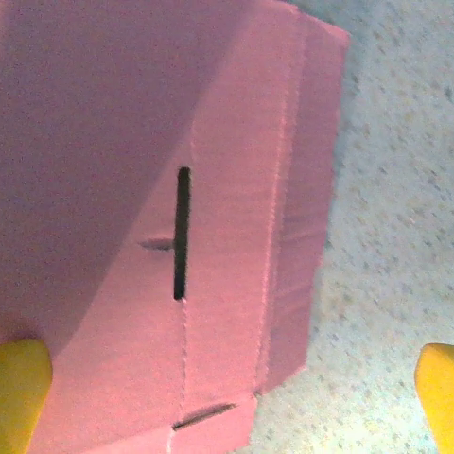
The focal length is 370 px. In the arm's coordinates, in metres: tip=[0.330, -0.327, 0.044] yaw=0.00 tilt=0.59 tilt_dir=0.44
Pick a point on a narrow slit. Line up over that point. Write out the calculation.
Narrow slit: pixel (183, 207)
Spot straight below the gripper: (189, 320)
Error right in the image ≈ -0.002 m
Error up in the image ≈ 0.036 m
Image right, in the arm's axes = (cos(yaw), sin(yaw)) = (cos(0.00), sin(0.00)) = (1.000, 0.000)
Image up, in the arm's axes = (-sin(yaw), cos(yaw)) = (0.000, 1.000)
Move = error right × image right + error up × image up = -0.002 × (1.000, 0.000) + 0.036 × (0.000, 1.000) = (-0.002, 0.036) m
New position = tip + move = (0.330, -0.327) + (-0.002, 0.036) = (0.328, -0.291) m
Distance to move = √((-0.002)² + 0.036²) = 0.036 m
Lined up before moving (within 0.02 m)? 0.036 ≥ 0.02, so no
